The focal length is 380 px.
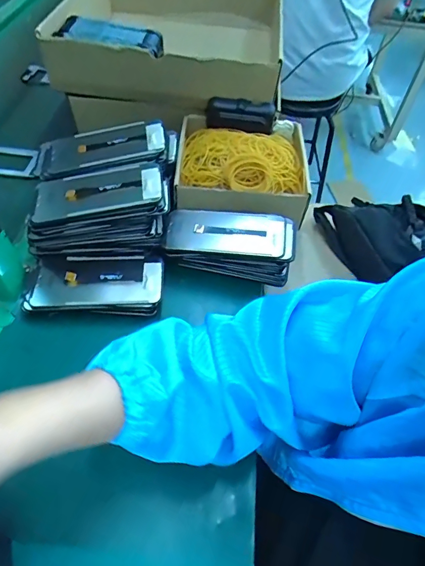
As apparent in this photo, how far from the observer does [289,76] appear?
1.345 meters

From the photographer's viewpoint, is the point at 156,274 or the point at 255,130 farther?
the point at 255,130

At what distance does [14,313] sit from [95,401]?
263 mm

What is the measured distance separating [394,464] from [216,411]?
0.132 m

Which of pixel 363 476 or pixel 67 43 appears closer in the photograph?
pixel 363 476

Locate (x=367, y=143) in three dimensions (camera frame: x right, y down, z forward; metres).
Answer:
(0.870, -0.785, 2.147)

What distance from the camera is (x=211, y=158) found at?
0.544 meters

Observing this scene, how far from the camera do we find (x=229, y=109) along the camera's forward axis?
1.956 ft

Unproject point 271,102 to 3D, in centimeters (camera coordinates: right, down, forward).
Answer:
(9.3, -28.3, 60.1)

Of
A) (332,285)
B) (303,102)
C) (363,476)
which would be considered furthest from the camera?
(303,102)

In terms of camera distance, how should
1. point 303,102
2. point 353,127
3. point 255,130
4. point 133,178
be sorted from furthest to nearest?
point 353,127, point 303,102, point 255,130, point 133,178

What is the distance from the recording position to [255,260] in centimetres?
49.3

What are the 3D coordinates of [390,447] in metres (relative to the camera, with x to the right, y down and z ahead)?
(0.123, 0.113, 0.264)

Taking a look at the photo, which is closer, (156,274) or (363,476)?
(363,476)

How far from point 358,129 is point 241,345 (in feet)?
7.069

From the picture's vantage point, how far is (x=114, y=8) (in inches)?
33.27

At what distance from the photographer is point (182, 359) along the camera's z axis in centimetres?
29.0

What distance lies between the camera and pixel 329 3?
107.2cm

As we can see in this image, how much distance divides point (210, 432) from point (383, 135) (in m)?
2.273

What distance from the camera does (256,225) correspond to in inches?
19.95

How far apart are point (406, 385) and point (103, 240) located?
1.276 feet

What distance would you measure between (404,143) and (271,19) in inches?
72.41

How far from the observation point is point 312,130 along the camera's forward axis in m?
1.726
